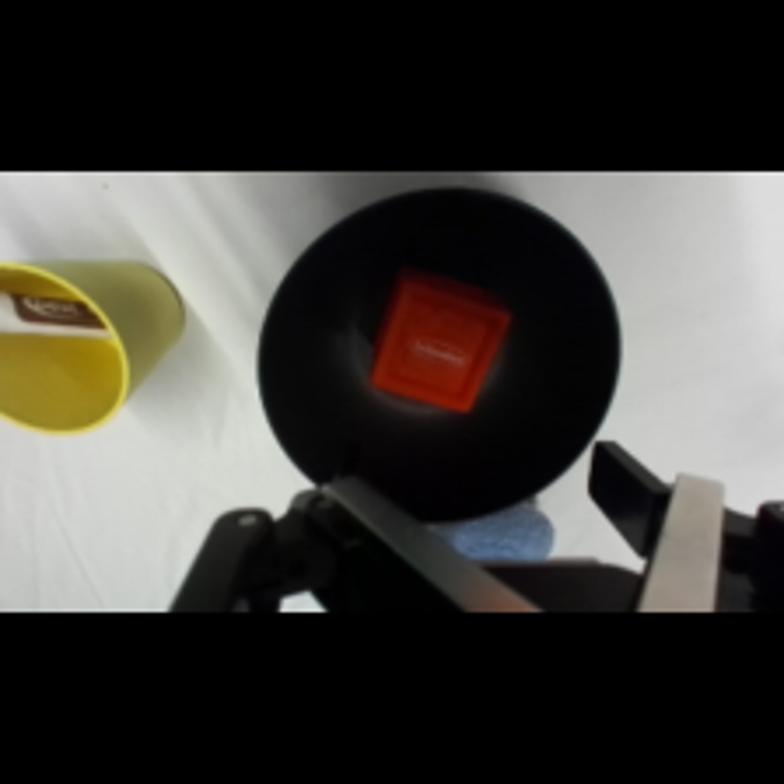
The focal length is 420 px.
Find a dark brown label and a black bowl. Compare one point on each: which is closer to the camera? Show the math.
Dark brown label: pixel (29, 309), depth ≈ 21.0 cm
Black bowl: pixel (551, 386), depth ≈ 24.3 cm
Depths: 21.0 < 24.3
Closer: dark brown label
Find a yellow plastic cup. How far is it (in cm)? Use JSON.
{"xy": [47, 386], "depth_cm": 22.5}
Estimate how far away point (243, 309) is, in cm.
25.7
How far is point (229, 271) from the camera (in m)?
0.248
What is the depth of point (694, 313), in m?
0.255
